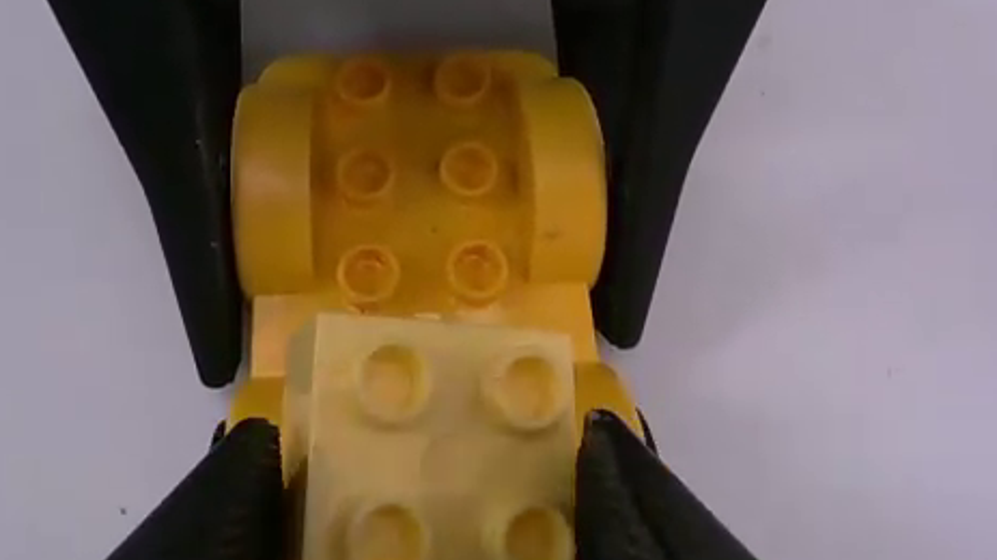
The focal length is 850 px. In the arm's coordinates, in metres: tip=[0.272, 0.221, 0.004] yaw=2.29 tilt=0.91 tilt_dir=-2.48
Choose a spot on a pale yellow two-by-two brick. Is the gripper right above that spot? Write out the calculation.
Pale yellow two-by-two brick: at (451, 457)
Going straight down, the gripper lands at: (428, 464)
Gap right in the image ≈ 0.002 m
Gap up in the image ≈ -0.001 m
Image right, in the arm's axes = (cos(yaw), sin(yaw)) = (cos(2.29), sin(2.29)) = (-0.659, 0.752)
Image up, in the arm's axes = (-sin(yaw), cos(yaw)) = (-0.752, -0.659)
Move = gap right × image right + gap up × image up = 0.002 × (-0.659, 0.752) + (-0.001) × (-0.752, -0.659) = (-0.001, 0.002) m
New position = tip + move = (0.272, 0.221) + (-0.001, 0.002) = (0.271, 0.223) m
Length of the move = √((-0.001)² + 0.002²) = 0.002 m
Lined up (within 0.02 m)? 0.002 < 0.02, so yes
